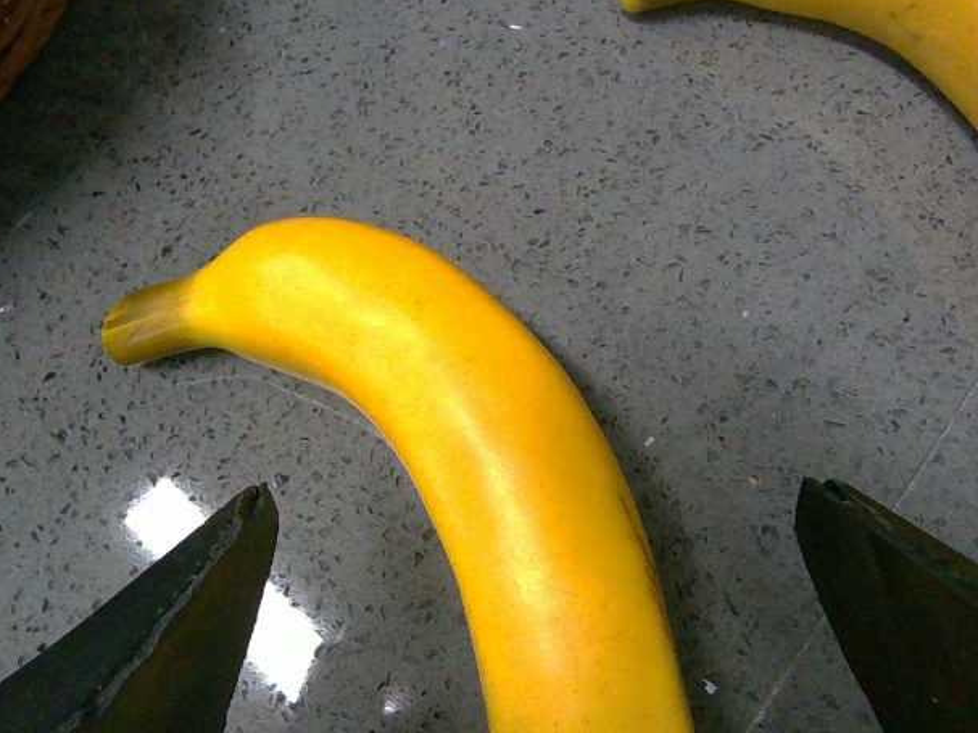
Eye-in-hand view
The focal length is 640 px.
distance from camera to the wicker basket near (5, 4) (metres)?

around 0.164 meters

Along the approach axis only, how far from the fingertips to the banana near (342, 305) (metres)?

around 0.037 meters

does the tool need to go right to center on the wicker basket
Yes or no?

no

